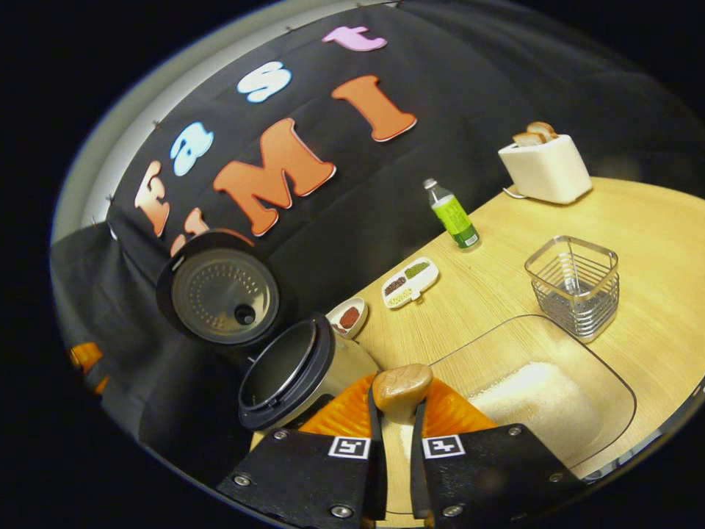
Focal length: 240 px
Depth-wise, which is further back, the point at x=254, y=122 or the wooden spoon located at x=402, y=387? The point at x=254, y=122.
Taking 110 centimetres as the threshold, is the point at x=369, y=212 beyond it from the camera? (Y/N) N.
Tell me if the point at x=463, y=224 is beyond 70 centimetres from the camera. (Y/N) N.
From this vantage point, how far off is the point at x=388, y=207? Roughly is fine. About 73 centimetres.
